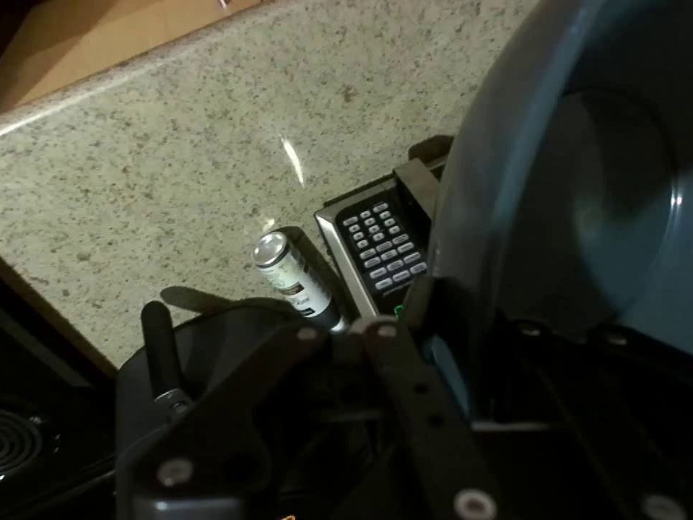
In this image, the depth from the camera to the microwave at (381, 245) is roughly 0.562 meters.
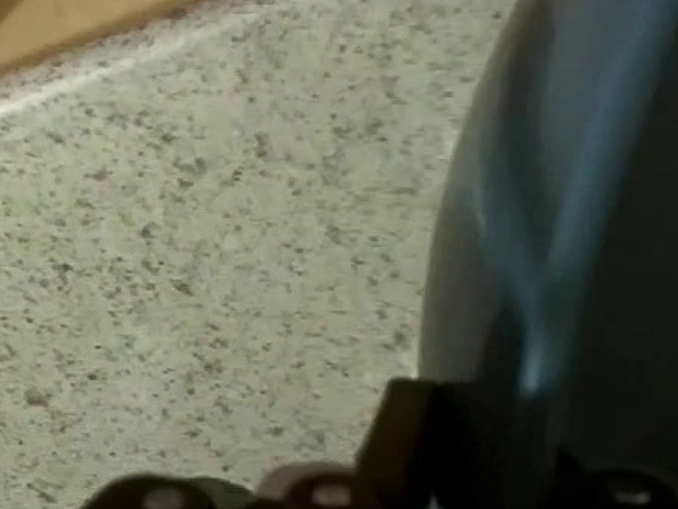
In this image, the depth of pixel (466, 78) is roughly 0.532 meters.
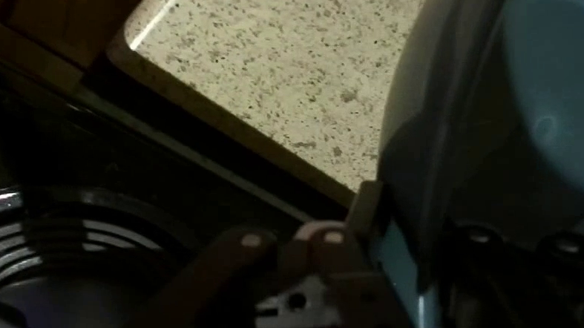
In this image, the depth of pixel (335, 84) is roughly 0.434 meters.
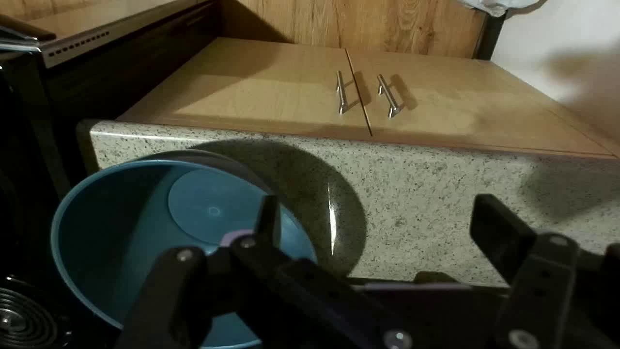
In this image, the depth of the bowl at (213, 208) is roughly 0.509 meters.
